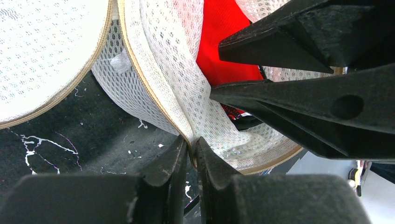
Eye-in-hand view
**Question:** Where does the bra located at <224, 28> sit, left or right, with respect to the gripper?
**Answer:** right

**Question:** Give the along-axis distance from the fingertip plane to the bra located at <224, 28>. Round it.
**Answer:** 6 centimeters

